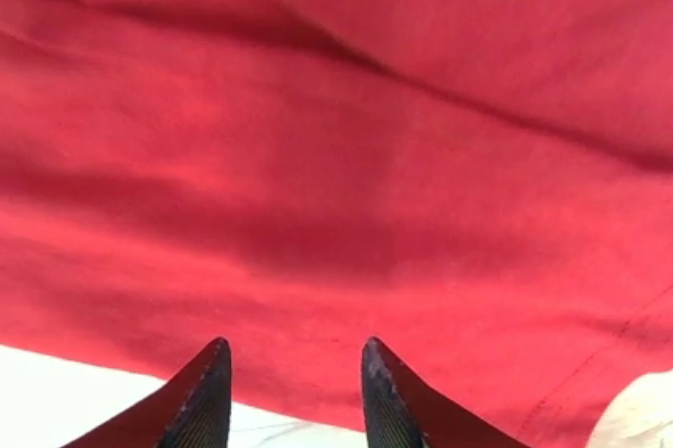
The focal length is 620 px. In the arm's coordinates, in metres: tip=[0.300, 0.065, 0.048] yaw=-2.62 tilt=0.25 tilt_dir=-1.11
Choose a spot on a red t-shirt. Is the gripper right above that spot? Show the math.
Red t-shirt: pixel (493, 129)
Spot straight below the gripper: (295, 280)
Gap right in the image ~ 0.048 m
Gap up in the image ~ 0.045 m
Image right, in the arm's axes = (cos(yaw), sin(yaw)) = (cos(-2.62), sin(-2.62)) = (-0.867, -0.498)
Image up, in the arm's axes = (-sin(yaw), cos(yaw)) = (0.498, -0.867)
Move = gap right * image right + gap up * image up = 0.048 * (-0.867, -0.498) + 0.045 * (0.498, -0.867) = (-0.019, -0.063) m
New position = tip + move = (0.300, 0.065) + (-0.019, -0.063) = (0.281, 0.002) m
Distance to move = sqrt((-0.019)**2 + (-0.063)**2) = 0.066 m
Lined up (within 0.02 m)? 0.066 >= 0.02, so no
